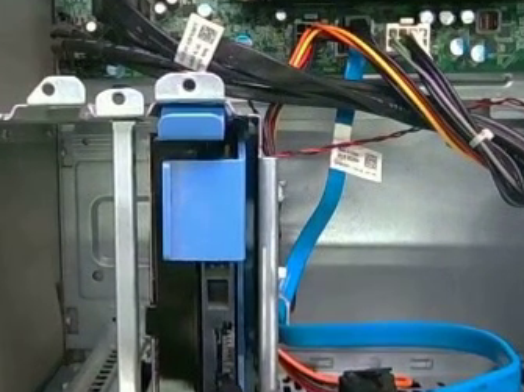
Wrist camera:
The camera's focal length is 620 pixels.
0.04 meters of clearance, enough for the blue plastic latch at 202,191?
Answer: yes
